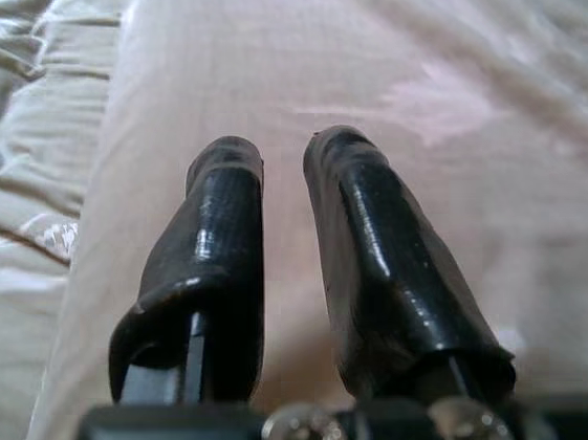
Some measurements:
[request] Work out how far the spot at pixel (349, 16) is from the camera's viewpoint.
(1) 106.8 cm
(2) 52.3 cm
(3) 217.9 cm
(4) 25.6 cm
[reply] 4
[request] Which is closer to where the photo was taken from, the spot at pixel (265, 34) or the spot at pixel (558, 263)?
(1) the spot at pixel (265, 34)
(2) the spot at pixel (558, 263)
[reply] 2
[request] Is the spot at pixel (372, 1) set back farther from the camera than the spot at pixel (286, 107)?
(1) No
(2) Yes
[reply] 2
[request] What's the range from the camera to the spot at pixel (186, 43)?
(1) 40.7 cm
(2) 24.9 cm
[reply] 2
